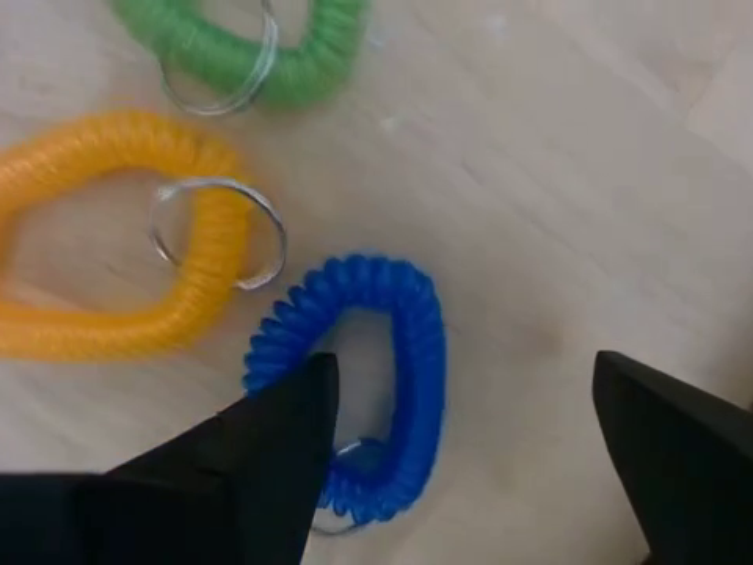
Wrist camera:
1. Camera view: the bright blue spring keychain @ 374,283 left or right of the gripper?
Going by the photo, left.
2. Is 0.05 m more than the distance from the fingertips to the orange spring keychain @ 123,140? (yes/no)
No.
